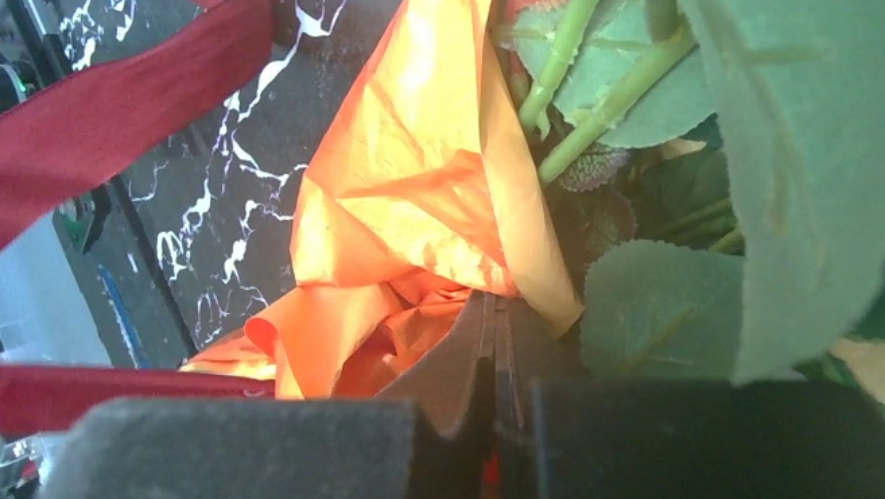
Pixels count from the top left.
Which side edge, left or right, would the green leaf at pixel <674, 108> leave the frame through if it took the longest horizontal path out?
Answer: Left
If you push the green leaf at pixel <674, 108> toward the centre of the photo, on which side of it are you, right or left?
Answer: Right
